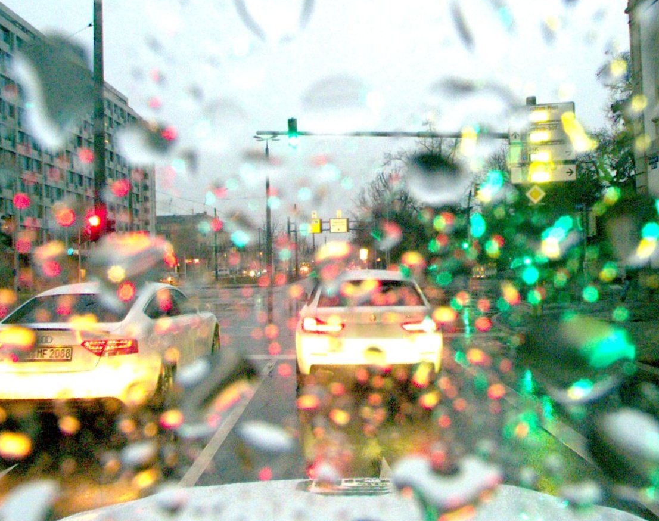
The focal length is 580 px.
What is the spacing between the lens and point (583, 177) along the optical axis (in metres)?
15.9

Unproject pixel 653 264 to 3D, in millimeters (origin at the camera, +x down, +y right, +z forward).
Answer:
(119, 9978, 17692)

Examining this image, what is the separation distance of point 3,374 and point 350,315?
3.44 m

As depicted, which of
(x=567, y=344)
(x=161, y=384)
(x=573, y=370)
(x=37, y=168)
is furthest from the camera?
(x=37, y=168)

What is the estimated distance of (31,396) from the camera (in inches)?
203

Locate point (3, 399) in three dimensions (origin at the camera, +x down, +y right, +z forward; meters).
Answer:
(1.22, -2.91, 5.18)

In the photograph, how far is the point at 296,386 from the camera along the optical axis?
21.1ft

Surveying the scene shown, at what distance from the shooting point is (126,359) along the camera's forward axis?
5393 mm

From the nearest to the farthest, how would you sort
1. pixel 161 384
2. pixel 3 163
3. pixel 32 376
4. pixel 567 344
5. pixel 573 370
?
pixel 32 376
pixel 161 384
pixel 573 370
pixel 567 344
pixel 3 163

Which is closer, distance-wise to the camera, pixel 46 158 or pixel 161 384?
pixel 161 384

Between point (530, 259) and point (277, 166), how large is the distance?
3387 centimetres

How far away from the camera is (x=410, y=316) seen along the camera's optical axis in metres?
6.57

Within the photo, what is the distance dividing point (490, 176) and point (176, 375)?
42.7 ft

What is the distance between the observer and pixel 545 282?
3606cm

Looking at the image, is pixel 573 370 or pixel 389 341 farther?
pixel 573 370

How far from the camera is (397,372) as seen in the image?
6.43 meters

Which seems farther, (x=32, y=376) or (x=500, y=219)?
(x=500, y=219)

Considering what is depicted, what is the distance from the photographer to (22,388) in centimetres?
516

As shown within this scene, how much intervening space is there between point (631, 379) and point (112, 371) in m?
6.42

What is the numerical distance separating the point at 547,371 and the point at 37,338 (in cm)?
636

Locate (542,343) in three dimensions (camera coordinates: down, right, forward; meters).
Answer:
(1.59, 4.17, 11.27)

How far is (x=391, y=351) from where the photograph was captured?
21.2 feet

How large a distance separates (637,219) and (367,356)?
12103 mm
